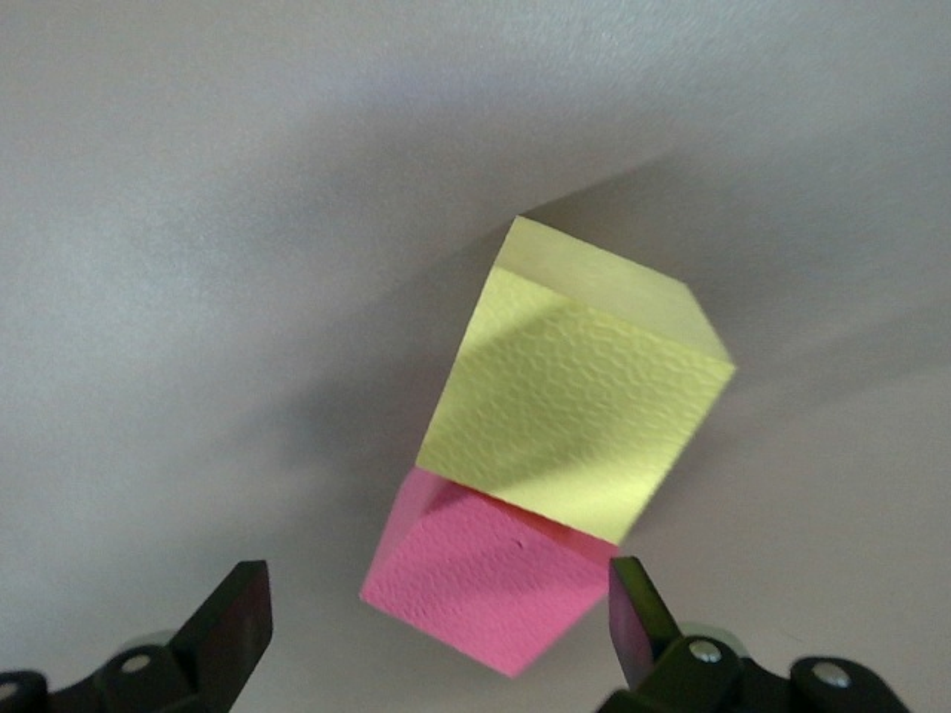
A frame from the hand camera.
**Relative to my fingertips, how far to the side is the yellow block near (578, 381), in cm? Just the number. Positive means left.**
-3.5

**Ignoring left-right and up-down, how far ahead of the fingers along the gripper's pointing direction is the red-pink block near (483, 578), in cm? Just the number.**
0.9

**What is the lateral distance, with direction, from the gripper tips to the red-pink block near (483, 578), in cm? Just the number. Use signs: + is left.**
-1.2

